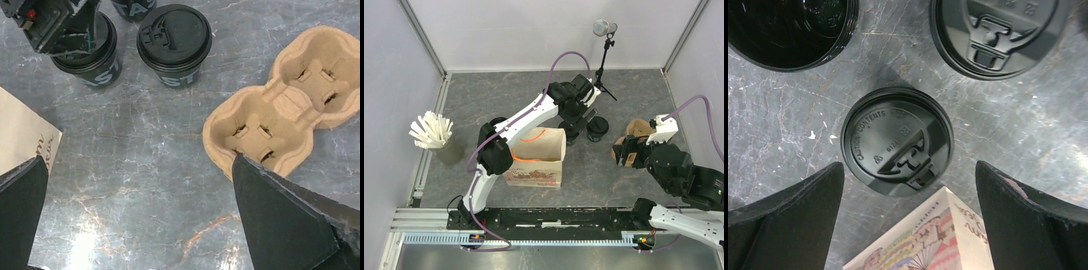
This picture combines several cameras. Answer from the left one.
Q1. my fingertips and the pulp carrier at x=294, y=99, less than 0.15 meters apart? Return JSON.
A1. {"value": false}

